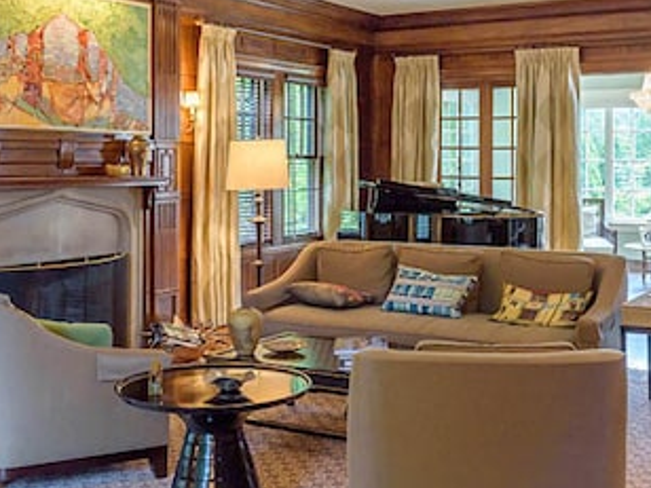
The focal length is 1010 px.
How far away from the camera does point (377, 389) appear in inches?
110

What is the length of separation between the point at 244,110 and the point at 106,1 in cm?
243

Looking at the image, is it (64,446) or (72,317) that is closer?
(64,446)

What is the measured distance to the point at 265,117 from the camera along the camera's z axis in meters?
9.16

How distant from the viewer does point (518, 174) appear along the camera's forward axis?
9987mm

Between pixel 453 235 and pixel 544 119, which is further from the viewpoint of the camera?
pixel 544 119

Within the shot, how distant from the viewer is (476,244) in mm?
6983

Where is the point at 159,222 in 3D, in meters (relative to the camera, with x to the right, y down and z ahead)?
(-1.19, -0.15, 7.27)

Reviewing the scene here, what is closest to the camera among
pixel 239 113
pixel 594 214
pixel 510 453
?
pixel 510 453

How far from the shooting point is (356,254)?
6.64m

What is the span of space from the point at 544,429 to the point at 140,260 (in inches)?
183

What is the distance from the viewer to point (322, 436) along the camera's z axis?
4738mm

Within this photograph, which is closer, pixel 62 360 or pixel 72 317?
pixel 62 360

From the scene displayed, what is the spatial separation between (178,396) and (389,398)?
3.84 ft

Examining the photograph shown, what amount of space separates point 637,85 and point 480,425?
1090 centimetres

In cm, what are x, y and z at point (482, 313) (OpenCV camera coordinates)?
(96, 42, 611)

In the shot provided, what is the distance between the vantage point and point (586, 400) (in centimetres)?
274

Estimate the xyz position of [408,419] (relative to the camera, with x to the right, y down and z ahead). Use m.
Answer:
(0.23, 0.49, 2.79)

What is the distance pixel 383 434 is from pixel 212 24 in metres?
6.09

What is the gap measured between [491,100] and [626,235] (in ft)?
12.7

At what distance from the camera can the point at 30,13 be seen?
6.07 m

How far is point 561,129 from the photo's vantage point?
9735 mm

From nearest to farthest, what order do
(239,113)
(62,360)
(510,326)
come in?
1. (62,360)
2. (510,326)
3. (239,113)
